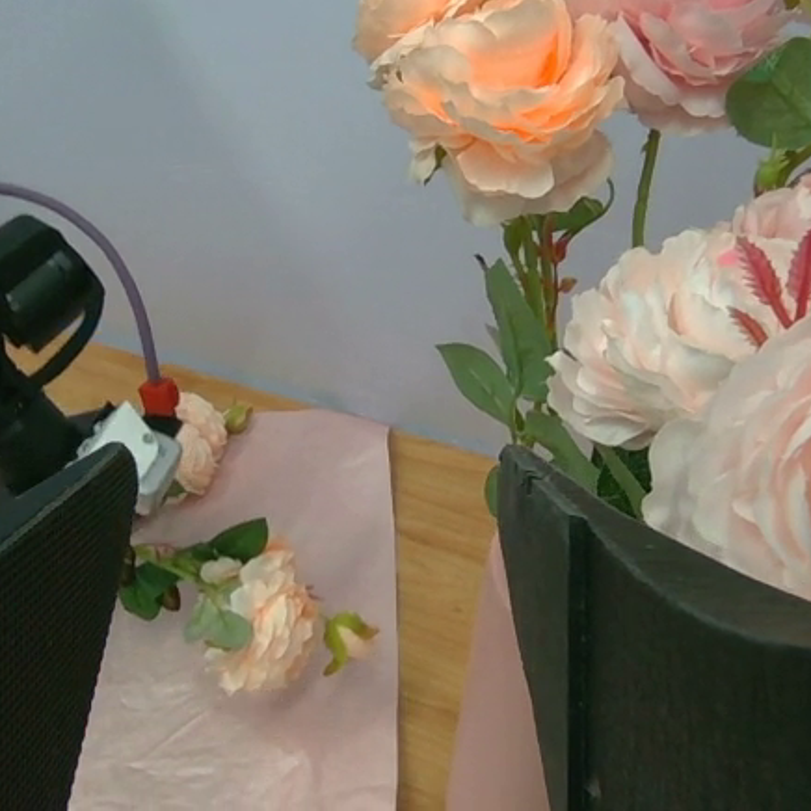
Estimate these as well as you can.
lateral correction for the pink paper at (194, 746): left
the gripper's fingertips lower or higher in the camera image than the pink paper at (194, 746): higher
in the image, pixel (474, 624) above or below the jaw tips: below
